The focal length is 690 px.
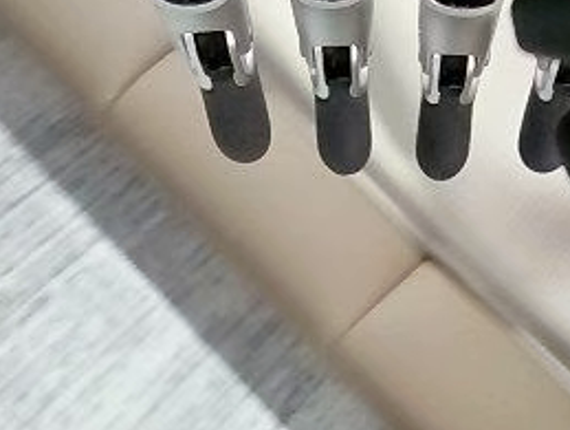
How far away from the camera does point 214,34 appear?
144 mm

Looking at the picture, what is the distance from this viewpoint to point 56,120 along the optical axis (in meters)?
0.744

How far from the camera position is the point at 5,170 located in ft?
2.360

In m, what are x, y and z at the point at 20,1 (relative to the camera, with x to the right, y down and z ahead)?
(-0.179, -0.144, 0.535)

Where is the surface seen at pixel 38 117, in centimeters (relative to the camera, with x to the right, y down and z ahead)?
(-23.9, -9.1, 74.6)

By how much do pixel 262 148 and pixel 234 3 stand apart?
0.165 feet

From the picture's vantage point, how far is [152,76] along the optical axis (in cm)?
49.0

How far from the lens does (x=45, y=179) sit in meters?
0.714

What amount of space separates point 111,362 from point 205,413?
3.79 inches

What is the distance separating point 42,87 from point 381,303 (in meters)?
0.489

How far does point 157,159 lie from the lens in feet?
1.598

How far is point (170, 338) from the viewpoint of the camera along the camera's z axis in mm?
637

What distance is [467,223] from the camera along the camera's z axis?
0.369m

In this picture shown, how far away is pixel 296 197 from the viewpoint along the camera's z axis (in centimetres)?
44.2

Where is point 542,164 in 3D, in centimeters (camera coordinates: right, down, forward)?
(5.9, -1.2, 15.4)

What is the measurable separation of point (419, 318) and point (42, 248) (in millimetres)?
409
